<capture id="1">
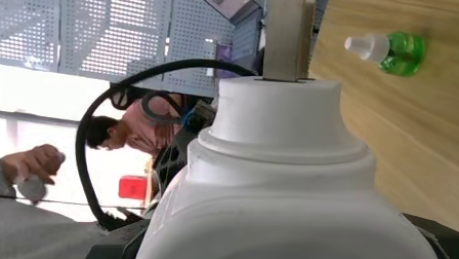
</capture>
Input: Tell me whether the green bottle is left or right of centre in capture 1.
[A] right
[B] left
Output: A
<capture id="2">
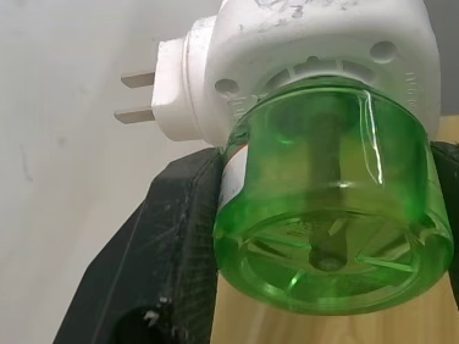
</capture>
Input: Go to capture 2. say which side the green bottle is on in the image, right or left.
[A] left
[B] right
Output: B
